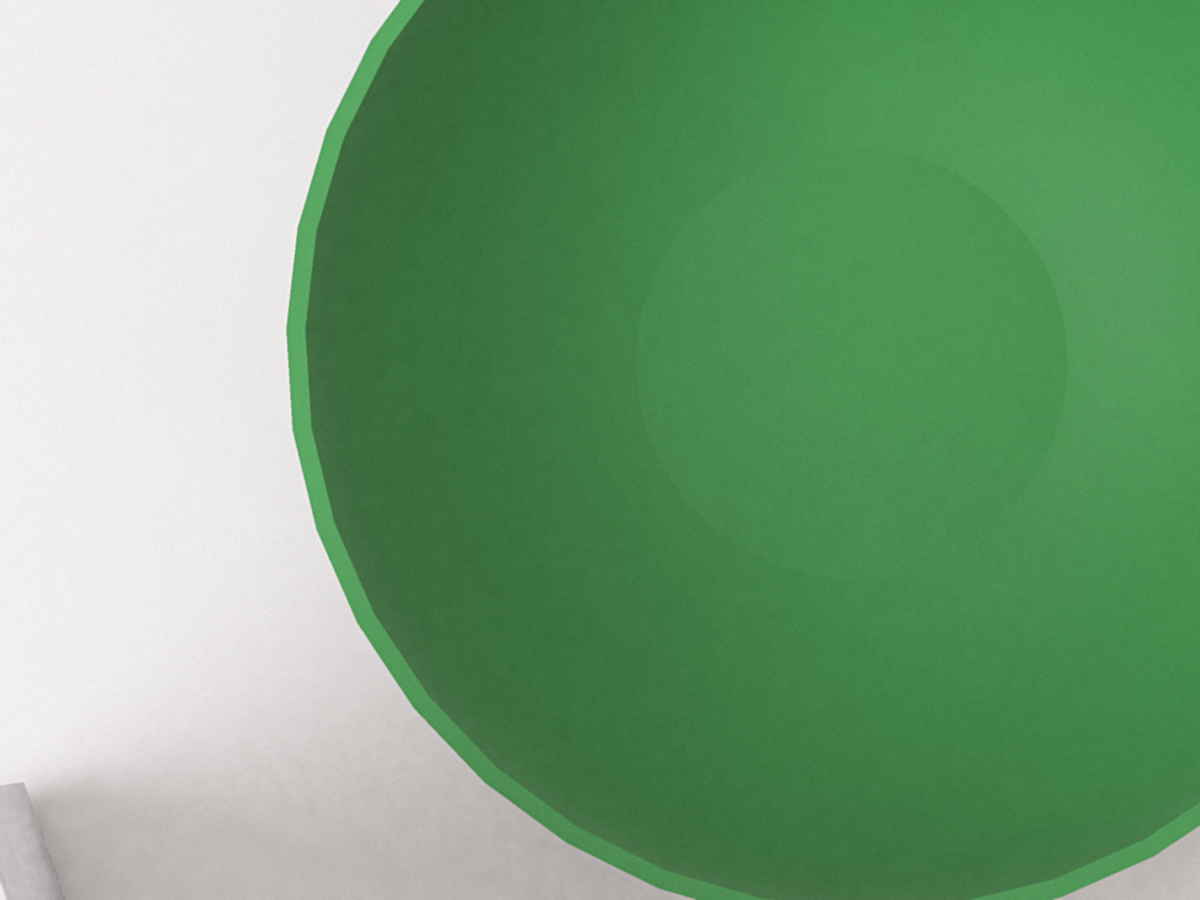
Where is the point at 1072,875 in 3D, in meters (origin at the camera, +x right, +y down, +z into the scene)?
(0.073, 0.065, 0.713)

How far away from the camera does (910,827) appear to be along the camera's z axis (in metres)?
0.75

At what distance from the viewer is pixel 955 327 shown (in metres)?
0.78

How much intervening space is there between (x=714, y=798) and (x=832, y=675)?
0.04 m

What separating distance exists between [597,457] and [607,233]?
3.8cm

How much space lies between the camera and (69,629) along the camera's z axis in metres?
0.78

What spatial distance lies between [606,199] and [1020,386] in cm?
7.6

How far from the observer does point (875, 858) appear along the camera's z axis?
73.9cm

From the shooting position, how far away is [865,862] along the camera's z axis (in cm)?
73.7

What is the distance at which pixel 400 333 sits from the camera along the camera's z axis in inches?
29.66

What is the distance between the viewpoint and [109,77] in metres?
0.79

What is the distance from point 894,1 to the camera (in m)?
0.77

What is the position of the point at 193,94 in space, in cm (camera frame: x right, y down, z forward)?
(-6.9, -6.0, 78.5)

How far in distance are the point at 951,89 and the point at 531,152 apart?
0.07m

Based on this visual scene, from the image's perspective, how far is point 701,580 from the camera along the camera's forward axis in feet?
2.55

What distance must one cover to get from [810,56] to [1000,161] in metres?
0.04

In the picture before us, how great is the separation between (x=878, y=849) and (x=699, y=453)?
7.9 cm

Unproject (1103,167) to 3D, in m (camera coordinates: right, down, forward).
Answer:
(0.084, -0.047, 0.774)
